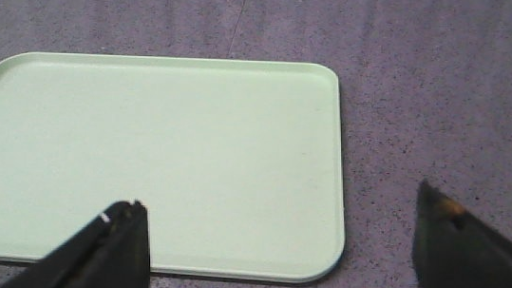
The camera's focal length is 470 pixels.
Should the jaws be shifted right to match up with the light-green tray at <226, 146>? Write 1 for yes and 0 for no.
0

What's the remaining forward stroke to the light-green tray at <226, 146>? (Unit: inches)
10.9

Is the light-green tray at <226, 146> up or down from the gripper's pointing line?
down

